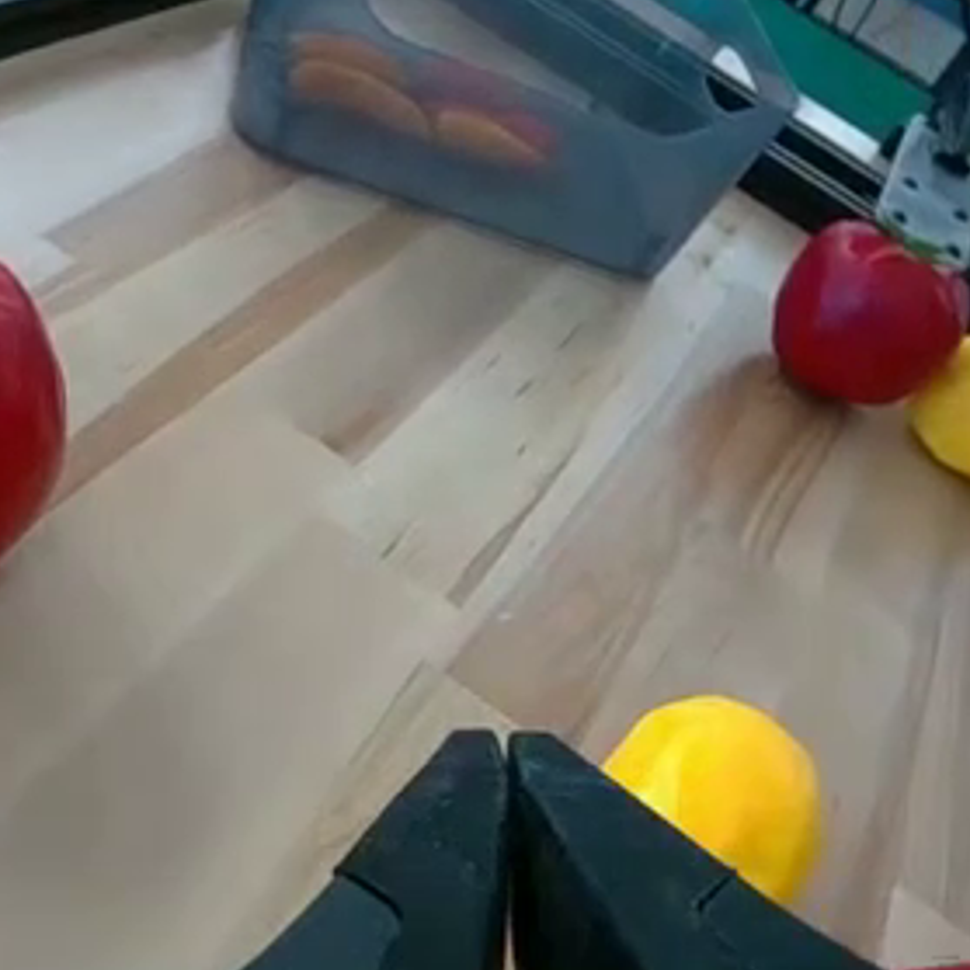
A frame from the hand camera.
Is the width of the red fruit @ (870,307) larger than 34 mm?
yes
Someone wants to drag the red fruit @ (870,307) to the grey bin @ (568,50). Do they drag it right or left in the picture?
left
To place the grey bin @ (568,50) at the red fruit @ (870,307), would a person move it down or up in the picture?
down
